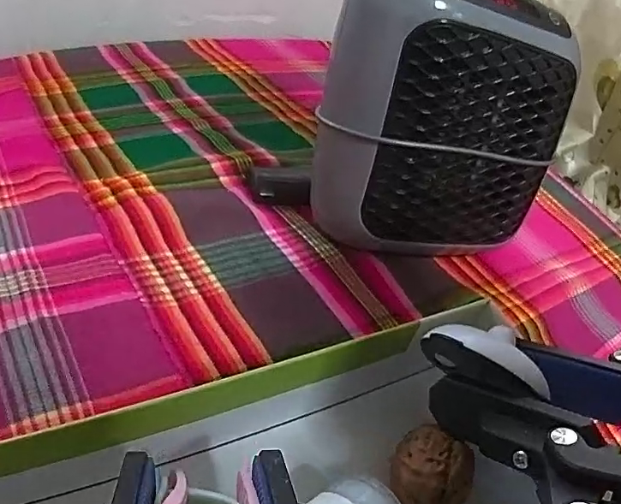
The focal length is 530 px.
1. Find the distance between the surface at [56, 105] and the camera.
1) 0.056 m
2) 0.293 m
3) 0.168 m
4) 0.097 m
2
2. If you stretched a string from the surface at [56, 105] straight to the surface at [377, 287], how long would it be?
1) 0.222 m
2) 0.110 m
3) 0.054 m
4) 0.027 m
1
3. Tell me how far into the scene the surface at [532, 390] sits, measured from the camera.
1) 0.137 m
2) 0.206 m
1
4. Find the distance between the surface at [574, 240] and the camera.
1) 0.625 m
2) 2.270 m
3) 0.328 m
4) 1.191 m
3
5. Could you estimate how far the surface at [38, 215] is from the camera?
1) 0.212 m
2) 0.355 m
1
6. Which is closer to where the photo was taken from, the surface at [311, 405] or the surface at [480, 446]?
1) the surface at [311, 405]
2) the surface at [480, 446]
2
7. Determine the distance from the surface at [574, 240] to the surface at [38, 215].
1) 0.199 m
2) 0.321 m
2
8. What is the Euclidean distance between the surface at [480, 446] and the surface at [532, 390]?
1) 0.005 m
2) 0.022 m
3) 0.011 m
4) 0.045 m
2
